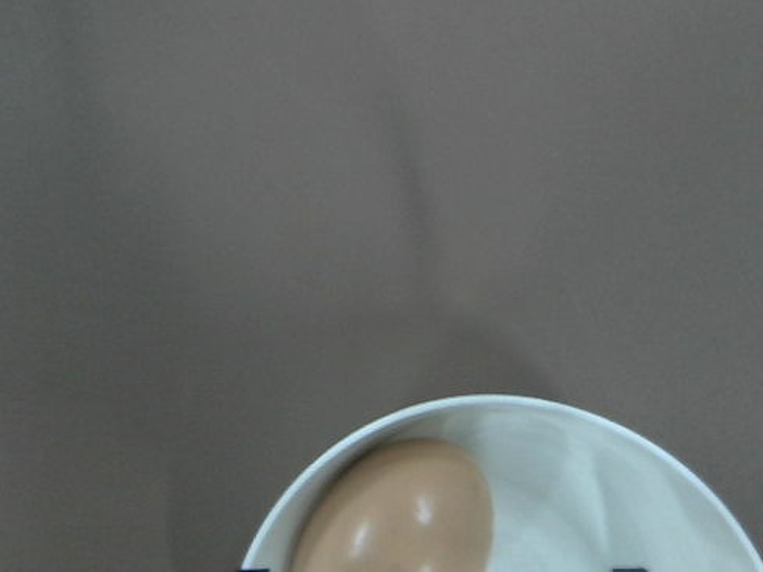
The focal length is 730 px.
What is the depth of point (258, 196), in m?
0.216
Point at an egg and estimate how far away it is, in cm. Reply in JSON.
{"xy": [397, 510], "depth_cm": 16.2}
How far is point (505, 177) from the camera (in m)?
0.210
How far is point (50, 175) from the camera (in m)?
0.222
